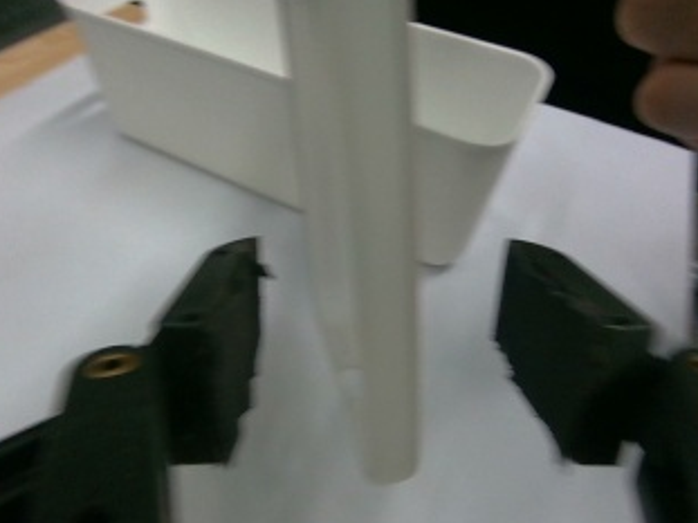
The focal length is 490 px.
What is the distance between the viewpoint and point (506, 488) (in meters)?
0.212

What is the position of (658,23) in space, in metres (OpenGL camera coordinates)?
(0.079, 0.061, -0.126)

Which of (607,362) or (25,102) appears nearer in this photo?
(607,362)

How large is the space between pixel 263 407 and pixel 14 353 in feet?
0.413

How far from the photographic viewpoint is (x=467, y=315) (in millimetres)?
271

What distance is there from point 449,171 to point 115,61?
0.211 meters

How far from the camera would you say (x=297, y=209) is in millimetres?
314

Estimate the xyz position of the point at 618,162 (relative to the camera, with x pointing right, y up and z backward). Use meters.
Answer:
(0.207, 0.076, -0.378)

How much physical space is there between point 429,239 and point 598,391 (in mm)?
198

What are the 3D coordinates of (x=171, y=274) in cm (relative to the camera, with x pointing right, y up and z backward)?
(-10.0, -0.8, -27.1)

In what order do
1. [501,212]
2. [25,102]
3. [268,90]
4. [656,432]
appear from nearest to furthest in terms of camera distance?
[656,432], [268,90], [501,212], [25,102]

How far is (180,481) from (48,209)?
19.5cm

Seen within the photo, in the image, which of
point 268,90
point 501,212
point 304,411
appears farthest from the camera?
point 501,212

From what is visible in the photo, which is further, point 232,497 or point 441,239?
point 441,239

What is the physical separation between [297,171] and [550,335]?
0.217 metres

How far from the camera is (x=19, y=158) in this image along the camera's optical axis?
0.325m

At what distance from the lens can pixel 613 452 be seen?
8.0 centimetres

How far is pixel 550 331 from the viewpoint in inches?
3.30

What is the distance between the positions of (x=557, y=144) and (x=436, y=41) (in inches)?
5.93

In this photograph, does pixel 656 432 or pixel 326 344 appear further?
pixel 326 344

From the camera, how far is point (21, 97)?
371 mm

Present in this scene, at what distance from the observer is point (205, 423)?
75 mm

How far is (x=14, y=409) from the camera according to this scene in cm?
21.5
